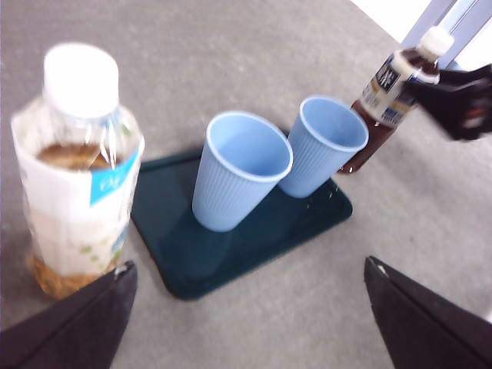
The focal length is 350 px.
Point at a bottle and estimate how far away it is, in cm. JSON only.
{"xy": [383, 104], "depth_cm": 40.6}
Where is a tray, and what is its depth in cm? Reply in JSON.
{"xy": [197, 259], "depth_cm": 34.5}
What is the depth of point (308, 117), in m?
0.41
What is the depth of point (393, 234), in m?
0.47
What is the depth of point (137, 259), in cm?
32.8
